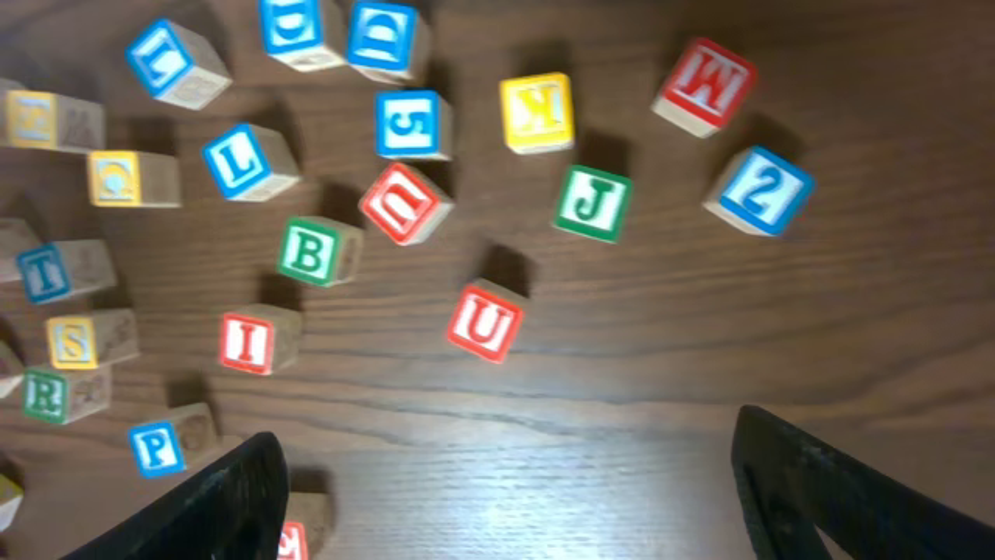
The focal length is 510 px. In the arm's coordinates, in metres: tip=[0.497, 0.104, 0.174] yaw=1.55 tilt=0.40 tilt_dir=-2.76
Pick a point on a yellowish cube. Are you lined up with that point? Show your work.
Yellowish cube: at (537, 106)
Going straight down, the gripper lands at: (548, 323)
Gap right in the image ≈ -0.005 m
Gap up in the image ≈ 0.105 m
Image right, in the arm's axes = (cos(yaw), sin(yaw)) = (cos(1.55), sin(1.55)) = (0.021, 1.000)
Image up, in the arm's axes = (-sin(yaw), cos(yaw)) = (-1.000, 0.021)
Move = gap right * image right + gap up * image up = -0.005 * (0.021, 1.000) + 0.105 * (-1.000, 0.021) = (-0.105, -0.003) m
Target = tip + move = (0.497, 0.104) + (-0.105, -0.003) = (0.392, 0.101) m
Length of the move = sqrt((-0.105)^2 + (-0.003)^2) = 0.105 m
Lined up (within 0.02 m)? 0.105 >= 0.02, so no
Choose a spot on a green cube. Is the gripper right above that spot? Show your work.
Green cube: at (596, 195)
Going straight down, the gripper lands at: (548, 323)
Gap right in the image ≈ 0.023 m
Gap up in the image ≈ 0.064 m
Image right, in the arm's axes = (cos(yaw), sin(yaw)) = (cos(1.55), sin(1.55)) = (0.021, 1.000)
Image up, in the arm's axes = (-sin(yaw), cos(yaw)) = (-1.000, 0.021)
Move = gap right * image right + gap up * image up = 0.023 * (0.021, 1.000) + 0.064 * (-1.000, 0.021) = (-0.064, 0.024) m
Target = tip + move = (0.497, 0.104) + (-0.064, 0.024) = (0.433, 0.128) m
Length of the move = sqrt((-0.064)^2 + 0.024^2) = 0.068 m
Lined up (within 0.02 m)? 0.068 >= 0.02, so no
